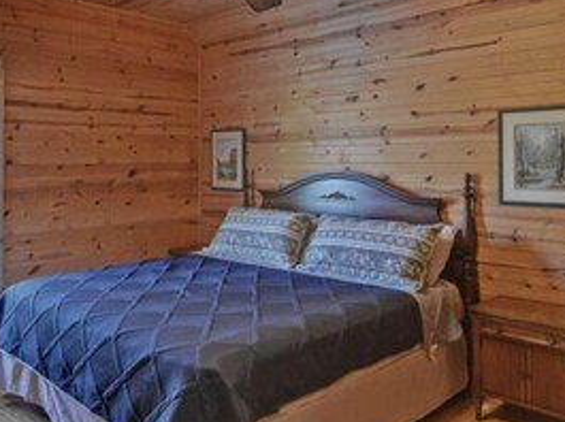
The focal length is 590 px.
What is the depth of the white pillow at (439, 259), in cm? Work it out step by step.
Edge pixels: (449, 224), (427, 287)
Real size ≈ 39.4 cm
Size in pixels = √((449 − 427)² + (287 − 224)²) = 67 px
Distance from the camera = focal length × real size ÷ size in pixels = 590 × 39.4 ÷ 67 = 347.0 cm
